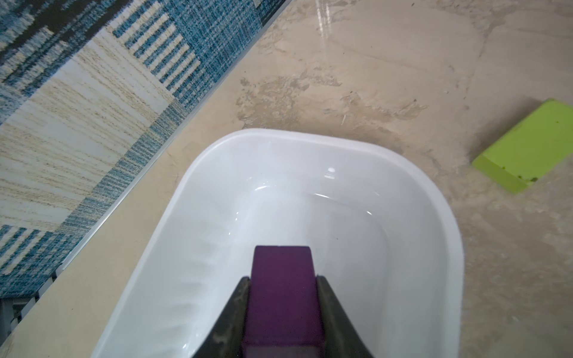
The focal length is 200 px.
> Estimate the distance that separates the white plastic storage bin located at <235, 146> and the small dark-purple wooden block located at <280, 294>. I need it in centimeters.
10.1
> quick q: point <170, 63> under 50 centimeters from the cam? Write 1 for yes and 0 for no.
1
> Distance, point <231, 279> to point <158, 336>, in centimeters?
6.3
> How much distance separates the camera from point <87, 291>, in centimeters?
22.1
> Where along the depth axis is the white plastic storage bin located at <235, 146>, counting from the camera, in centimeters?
15.1
